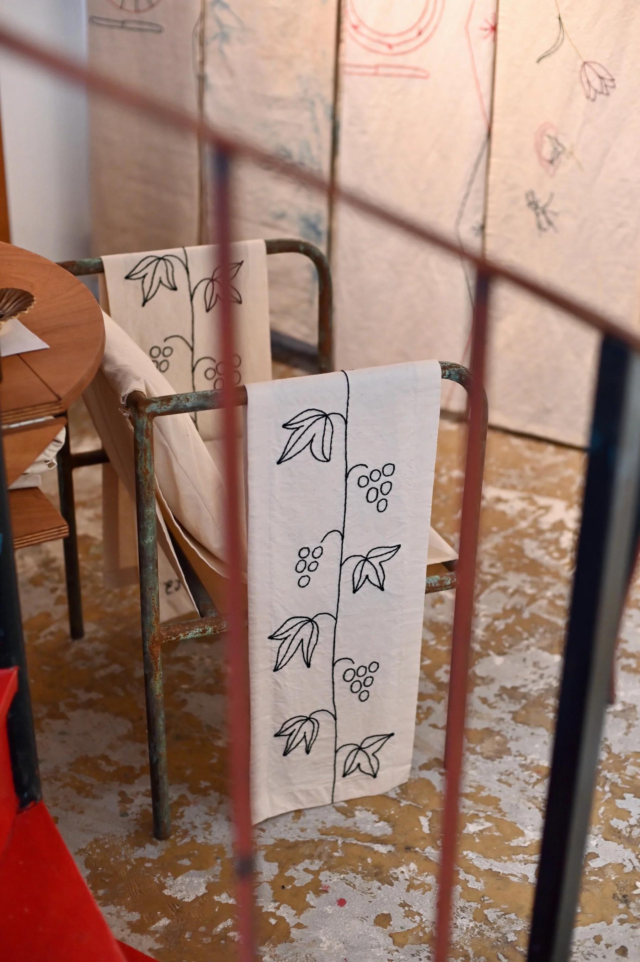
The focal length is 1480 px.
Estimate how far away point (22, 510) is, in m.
2.018
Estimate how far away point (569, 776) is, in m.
1.284
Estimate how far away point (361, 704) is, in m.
2.206
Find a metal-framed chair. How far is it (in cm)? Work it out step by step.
Location: (145, 514)
Edges: (155, 836), (290, 239)
Size in the image = sqrt((290 - 155)^2 + (836 - 239)^2) = 612 px
Physical size: about 88.0 cm
Distance = focal length * physical size / size in the image = 1480 * 88.0 / 612 = 212.8 cm
